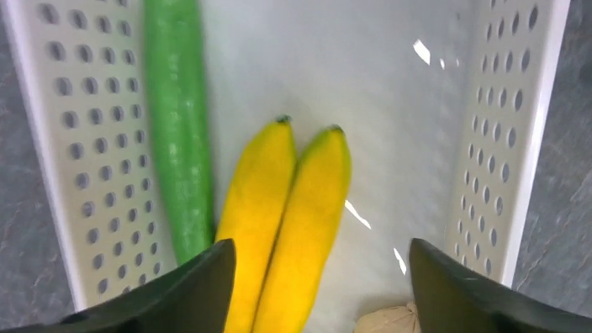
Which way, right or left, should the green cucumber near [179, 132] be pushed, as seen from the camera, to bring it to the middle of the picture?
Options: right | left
right
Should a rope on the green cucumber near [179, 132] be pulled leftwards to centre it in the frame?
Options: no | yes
no
